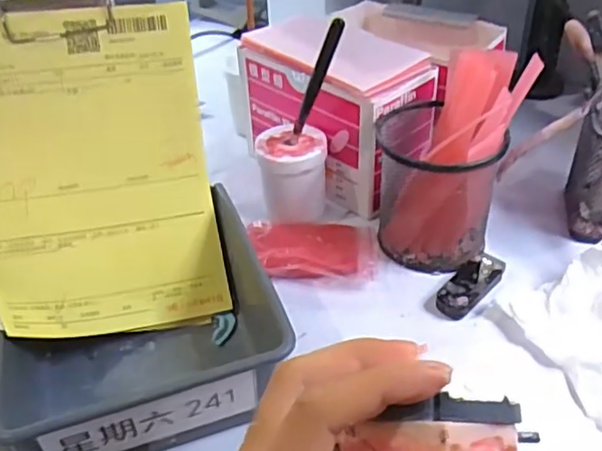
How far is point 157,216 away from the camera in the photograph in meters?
0.428

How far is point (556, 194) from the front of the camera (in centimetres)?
52.7

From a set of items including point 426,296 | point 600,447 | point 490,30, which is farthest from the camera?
point 490,30

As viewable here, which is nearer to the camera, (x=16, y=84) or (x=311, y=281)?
(x=16, y=84)

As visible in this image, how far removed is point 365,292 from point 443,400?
0.245m

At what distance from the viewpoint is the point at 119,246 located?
41.6 cm

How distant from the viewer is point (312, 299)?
1.455 feet

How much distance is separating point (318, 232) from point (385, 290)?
0.262ft

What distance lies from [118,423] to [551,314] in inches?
11.07

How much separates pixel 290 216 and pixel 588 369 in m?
0.238

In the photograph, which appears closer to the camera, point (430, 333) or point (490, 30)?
point (430, 333)

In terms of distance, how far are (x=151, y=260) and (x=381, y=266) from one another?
16.8cm

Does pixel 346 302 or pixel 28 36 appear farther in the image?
pixel 346 302

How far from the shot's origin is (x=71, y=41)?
39.4cm

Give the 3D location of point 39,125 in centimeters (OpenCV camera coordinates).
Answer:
(-16.8, -6.4, 39.9)

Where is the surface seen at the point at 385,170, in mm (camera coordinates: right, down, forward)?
(62, -40, 456)

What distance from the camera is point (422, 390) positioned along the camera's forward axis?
0.198 metres

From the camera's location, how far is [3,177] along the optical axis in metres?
0.394

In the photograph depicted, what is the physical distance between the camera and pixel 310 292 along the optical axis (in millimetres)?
449

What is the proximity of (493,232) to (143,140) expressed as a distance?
0.276 m

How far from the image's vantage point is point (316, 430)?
0.635 ft

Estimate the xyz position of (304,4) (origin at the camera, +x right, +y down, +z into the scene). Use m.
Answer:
(0.004, -0.258, 0.728)

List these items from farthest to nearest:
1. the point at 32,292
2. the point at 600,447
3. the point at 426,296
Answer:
the point at 426,296 → the point at 32,292 → the point at 600,447
